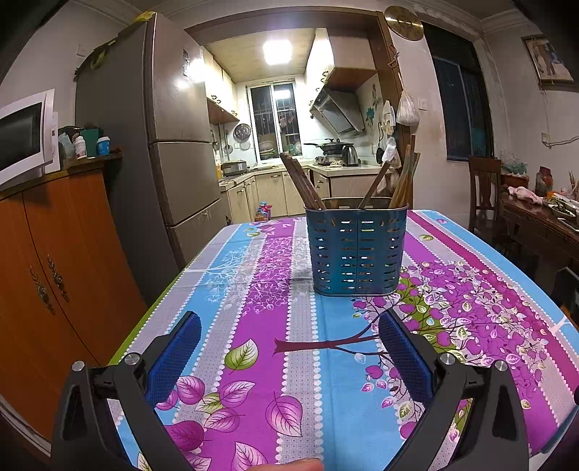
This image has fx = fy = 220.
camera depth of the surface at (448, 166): 4 ft
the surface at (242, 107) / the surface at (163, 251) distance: 10 ft
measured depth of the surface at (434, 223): 2 ft
